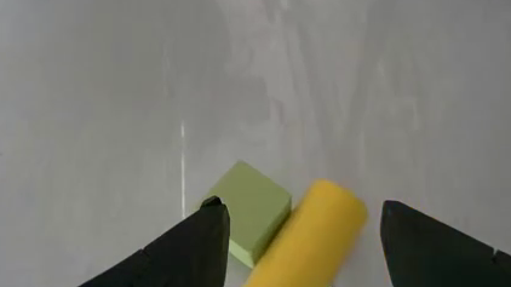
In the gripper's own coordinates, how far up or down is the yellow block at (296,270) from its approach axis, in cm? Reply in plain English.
The gripper's vertical error to the yellow block at (296,270), expressed in its own frame, is 4.2 centimetres down.
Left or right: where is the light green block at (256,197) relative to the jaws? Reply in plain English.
To grasp the light green block at (256,197), the jaws have to slide left.
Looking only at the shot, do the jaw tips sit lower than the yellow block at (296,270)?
No.
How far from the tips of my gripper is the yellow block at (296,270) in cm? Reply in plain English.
From the fingertips, the distance to the yellow block at (296,270) comes to 5.2 centimetres.
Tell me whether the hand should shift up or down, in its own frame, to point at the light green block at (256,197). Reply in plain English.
In the gripper's frame, pointing straight at the light green block at (256,197) requires the gripper to move down.
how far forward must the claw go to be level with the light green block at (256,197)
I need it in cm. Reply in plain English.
Only counting the approach direction, the light green block at (256,197) is forward of the fingertip plane by 5.0 centimetres.
